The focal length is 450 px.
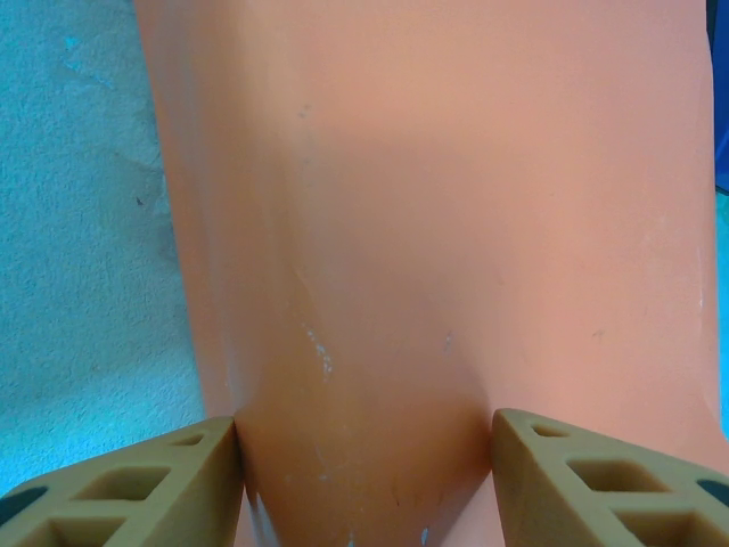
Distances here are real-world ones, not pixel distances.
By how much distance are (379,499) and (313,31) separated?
76 mm

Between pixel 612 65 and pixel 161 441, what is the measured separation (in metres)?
0.129

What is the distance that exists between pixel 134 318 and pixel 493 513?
97 millimetres

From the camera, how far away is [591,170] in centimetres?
10.4

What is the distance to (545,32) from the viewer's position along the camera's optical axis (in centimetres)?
9.4

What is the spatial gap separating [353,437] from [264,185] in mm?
42

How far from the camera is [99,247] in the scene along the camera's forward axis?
110mm

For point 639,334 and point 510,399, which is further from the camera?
point 639,334

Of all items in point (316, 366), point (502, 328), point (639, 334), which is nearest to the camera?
point (316, 366)

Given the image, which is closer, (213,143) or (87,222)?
(213,143)

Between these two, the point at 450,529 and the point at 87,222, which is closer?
the point at 450,529

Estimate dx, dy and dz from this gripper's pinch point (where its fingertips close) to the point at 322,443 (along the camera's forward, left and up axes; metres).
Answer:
(-0.023, 0.007, 0.007)

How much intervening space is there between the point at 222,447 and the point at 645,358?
4.41 inches

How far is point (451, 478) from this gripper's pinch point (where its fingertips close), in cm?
2.0

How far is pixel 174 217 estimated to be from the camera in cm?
11.6

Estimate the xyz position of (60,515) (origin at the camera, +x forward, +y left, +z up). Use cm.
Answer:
(5.9, 4.0, -3.3)

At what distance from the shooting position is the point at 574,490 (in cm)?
6.2

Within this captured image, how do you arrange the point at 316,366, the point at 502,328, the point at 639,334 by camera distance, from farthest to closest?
the point at 639,334 > the point at 502,328 > the point at 316,366

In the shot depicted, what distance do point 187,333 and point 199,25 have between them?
0.262 feet

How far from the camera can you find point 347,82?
0.070 meters

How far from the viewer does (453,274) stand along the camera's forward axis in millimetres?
82

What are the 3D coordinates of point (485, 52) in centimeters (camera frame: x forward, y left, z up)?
(8.5, -2.4, 4.2)

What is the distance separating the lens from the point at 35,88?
0.334ft

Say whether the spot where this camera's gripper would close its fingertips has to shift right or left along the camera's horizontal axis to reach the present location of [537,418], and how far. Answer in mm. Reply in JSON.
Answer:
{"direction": "right", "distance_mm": 33}

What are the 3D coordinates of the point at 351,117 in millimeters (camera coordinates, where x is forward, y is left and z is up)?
(71, 1, 24)

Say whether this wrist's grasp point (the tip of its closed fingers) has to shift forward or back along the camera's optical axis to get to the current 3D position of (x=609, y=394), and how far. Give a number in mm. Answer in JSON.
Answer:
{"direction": "forward", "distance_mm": 18}

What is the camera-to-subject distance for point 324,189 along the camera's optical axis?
69mm
